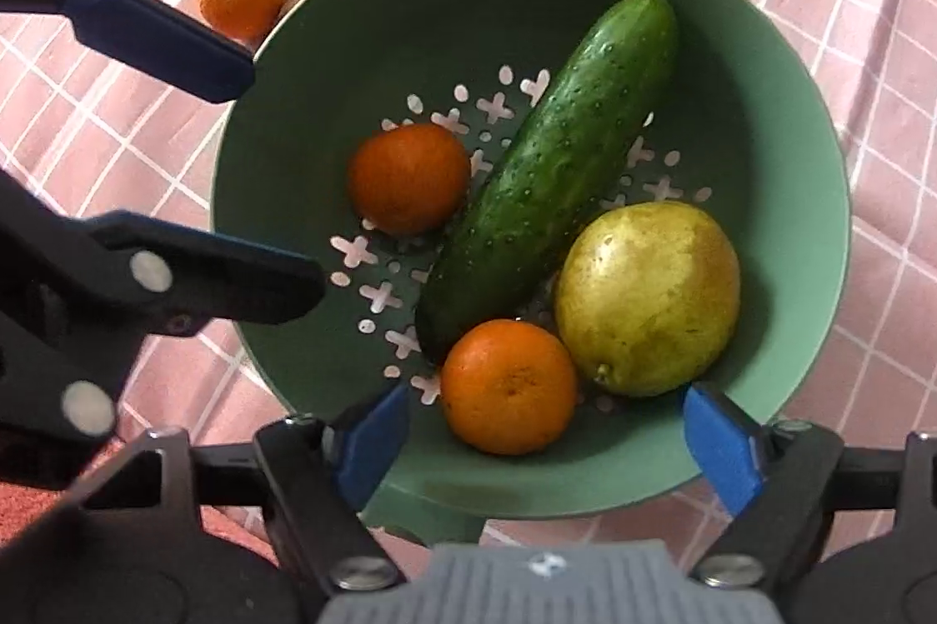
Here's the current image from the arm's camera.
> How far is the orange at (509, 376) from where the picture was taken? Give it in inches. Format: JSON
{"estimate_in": 7.3}
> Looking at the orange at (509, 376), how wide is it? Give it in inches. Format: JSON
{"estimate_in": 1.7}
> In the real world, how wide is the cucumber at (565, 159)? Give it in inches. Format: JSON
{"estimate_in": 1.4}
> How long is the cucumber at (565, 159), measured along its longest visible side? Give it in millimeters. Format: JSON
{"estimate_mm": 150}
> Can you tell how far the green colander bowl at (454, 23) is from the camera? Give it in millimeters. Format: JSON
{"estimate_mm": 230}
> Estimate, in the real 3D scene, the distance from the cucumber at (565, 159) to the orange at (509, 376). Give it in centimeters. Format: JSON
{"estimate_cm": 7.3}
